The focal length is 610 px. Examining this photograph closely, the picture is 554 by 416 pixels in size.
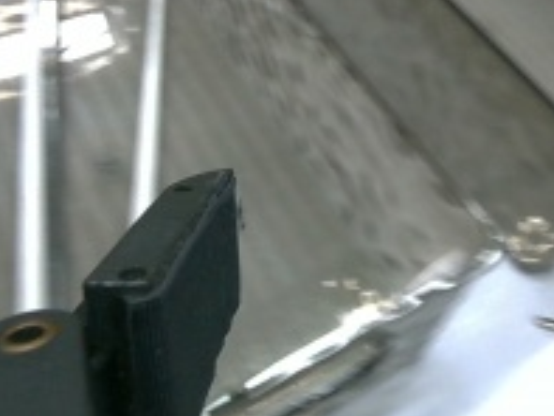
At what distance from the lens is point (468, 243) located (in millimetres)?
171

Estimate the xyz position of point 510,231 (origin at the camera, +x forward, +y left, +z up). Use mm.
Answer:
(236, -94, -10)

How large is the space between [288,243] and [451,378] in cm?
8.0

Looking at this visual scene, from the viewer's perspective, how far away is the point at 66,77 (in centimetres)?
28.8

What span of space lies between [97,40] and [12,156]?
0.074m

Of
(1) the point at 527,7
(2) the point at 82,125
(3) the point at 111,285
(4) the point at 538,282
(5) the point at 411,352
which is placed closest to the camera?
(3) the point at 111,285

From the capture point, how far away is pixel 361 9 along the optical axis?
0.274m

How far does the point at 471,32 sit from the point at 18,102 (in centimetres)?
19.4

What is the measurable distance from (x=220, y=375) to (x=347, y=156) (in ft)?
0.289

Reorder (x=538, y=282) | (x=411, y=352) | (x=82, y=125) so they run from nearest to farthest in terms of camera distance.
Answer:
(x=411, y=352), (x=538, y=282), (x=82, y=125)

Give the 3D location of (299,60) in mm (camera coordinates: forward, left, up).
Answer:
(230, -9, 56)

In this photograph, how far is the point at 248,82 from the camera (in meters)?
0.288

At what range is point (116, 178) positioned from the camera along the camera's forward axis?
0.258m

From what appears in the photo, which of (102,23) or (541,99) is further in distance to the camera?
(102,23)

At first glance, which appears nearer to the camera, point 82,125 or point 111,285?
point 111,285

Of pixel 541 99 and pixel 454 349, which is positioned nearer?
pixel 541 99

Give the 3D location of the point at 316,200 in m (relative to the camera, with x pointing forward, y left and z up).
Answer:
(0.254, -0.017, 0.003)

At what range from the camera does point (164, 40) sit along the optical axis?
0.995 ft

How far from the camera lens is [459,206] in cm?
16.8

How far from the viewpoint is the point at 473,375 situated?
21.7cm

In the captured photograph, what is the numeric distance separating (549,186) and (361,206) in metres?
0.069

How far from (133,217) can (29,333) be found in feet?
0.575

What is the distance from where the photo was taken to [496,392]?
0.213 meters
